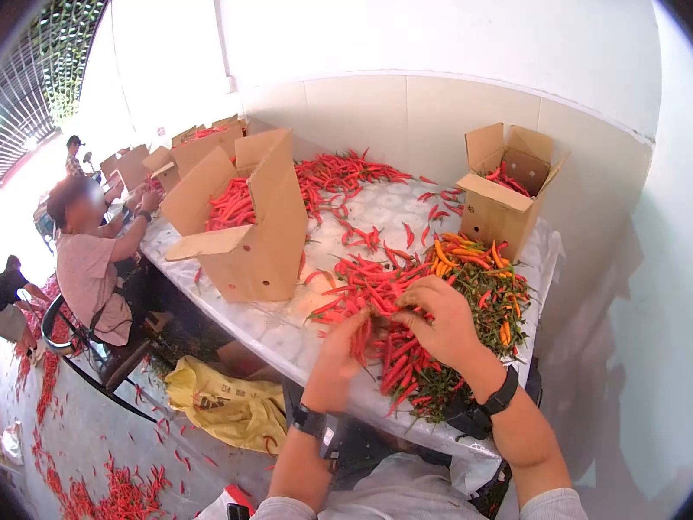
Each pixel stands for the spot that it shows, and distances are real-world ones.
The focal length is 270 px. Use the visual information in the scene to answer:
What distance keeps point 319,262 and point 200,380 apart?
0.701 meters

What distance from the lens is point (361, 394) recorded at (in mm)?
355

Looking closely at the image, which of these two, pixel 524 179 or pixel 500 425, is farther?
pixel 524 179

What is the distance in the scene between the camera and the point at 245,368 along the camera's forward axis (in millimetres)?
958

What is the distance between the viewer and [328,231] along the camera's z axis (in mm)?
672

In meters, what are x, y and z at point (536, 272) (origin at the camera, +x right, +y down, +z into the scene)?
(0.430, 0.025, 0.490)

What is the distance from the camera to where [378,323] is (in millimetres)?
367

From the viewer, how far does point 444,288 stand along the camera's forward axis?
11.41 inches

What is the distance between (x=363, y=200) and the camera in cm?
76.5

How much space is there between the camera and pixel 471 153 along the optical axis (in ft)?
1.533

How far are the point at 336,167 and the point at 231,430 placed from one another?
1105 mm

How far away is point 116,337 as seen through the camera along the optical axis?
0.699 m

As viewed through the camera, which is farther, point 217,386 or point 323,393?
point 217,386

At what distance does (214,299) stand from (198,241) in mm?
224

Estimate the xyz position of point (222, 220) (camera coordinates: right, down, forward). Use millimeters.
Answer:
(-221, -71, 436)

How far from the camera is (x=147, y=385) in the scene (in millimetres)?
1030

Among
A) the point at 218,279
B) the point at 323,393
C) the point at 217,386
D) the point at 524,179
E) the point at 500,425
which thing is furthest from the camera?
the point at 217,386

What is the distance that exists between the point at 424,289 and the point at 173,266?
2.232ft

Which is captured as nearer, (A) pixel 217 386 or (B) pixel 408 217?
(B) pixel 408 217

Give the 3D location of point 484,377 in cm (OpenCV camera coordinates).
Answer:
(17.1, 14.6, 27.5)

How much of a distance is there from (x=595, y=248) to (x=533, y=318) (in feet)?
1.987

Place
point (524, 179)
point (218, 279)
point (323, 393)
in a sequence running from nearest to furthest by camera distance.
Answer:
point (323, 393) → point (218, 279) → point (524, 179)

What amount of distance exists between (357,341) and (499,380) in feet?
0.661
